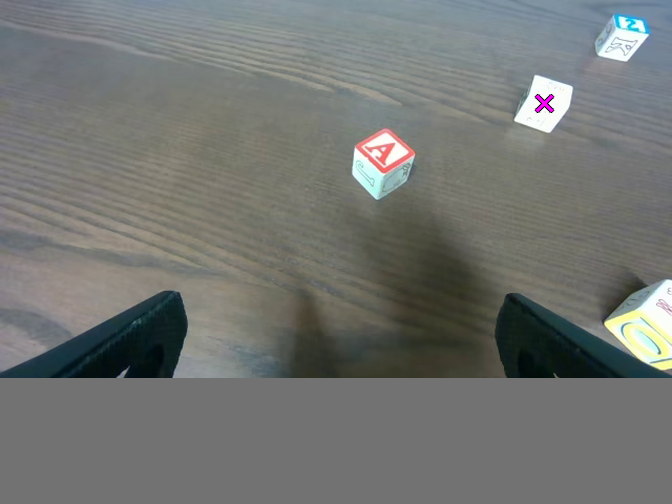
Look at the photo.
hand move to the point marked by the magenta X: right 16 cm, up 2 cm and forward 20 cm
